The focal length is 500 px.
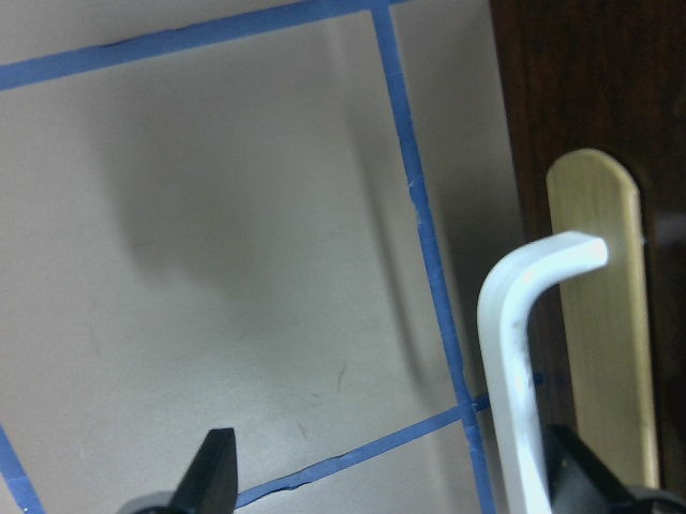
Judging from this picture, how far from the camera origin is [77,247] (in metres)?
0.235

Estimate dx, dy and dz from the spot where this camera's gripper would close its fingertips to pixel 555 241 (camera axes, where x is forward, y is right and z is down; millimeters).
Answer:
(2, 56, -63)

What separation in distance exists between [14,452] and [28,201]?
4.93 inches

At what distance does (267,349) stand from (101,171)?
12.1cm

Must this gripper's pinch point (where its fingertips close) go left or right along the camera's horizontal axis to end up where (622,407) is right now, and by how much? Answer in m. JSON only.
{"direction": "right", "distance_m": 0.080}

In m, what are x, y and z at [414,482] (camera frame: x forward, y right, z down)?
(0.311, 0.043, 0.140)

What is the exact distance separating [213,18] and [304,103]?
0.184ft

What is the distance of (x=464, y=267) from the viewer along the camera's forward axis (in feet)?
0.953

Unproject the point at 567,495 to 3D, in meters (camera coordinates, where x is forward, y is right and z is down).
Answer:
(0.127, 0.057, 0.061)

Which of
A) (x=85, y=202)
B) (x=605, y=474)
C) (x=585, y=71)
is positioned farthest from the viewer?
(x=85, y=202)

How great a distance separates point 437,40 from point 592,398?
7.43 inches

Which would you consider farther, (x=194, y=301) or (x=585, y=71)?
(x=194, y=301)

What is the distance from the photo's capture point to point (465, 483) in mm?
322

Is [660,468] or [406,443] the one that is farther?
[406,443]

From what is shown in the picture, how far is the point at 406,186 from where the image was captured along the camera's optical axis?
0.272 m

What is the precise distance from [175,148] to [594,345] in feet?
0.649

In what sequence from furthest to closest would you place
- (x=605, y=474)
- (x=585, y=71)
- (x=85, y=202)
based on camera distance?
(x=85, y=202)
(x=585, y=71)
(x=605, y=474)

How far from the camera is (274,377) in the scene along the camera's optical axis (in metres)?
0.273

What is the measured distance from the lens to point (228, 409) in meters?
0.270

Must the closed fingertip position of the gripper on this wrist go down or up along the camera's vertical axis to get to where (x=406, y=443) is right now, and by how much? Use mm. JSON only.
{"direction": "down", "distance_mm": 56}

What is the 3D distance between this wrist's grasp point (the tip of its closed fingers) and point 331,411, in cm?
13.1

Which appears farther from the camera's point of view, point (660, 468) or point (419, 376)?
point (419, 376)

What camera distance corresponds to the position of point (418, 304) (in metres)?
0.287

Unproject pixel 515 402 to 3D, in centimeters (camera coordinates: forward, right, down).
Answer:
(16.3, 5.5, 4.7)

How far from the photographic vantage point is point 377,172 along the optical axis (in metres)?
0.266

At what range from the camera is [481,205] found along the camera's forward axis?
0.286 metres

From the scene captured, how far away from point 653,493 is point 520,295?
0.062m
